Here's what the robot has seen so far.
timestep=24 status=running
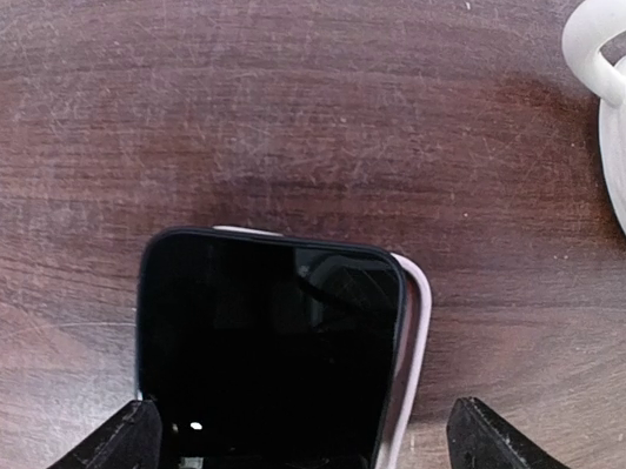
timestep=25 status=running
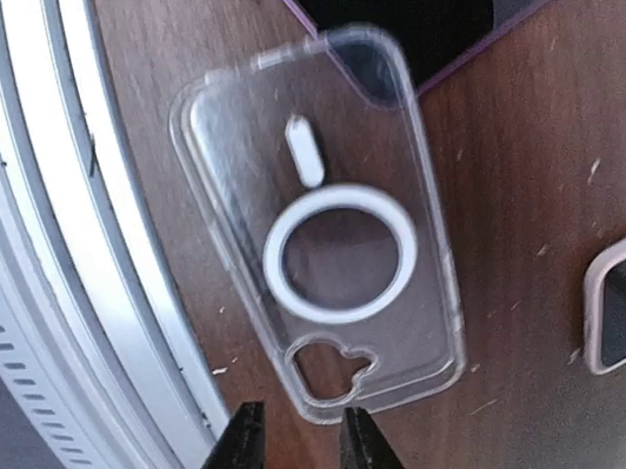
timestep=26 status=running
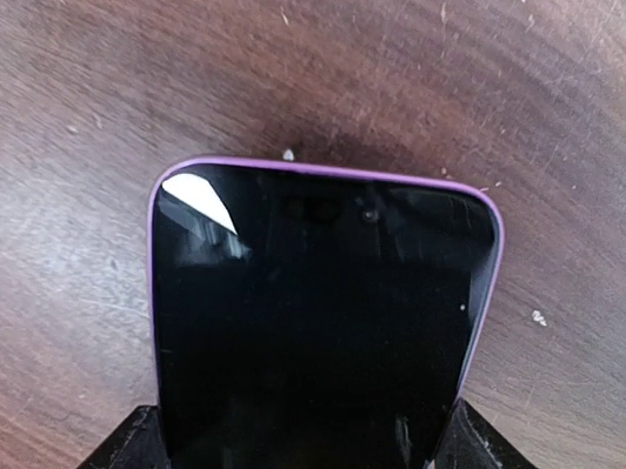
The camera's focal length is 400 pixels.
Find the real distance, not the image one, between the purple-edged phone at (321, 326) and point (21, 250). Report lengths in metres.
0.095 metres
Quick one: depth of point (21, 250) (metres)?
0.102 metres
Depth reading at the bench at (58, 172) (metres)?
0.100 metres
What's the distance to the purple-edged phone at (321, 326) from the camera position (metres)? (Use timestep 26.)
0.101 metres
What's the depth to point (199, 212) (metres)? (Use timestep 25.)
0.141 metres
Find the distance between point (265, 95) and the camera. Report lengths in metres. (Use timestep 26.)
0.104 metres
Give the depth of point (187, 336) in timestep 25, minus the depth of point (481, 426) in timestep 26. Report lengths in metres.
0.083 metres
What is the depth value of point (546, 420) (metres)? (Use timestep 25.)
0.197 metres
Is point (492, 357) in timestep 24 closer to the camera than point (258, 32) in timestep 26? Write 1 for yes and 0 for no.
0
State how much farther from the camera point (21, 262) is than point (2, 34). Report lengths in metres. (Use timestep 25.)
0.033 metres
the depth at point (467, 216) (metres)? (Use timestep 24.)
0.127 metres
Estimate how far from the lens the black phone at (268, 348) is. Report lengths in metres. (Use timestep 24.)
0.100 metres
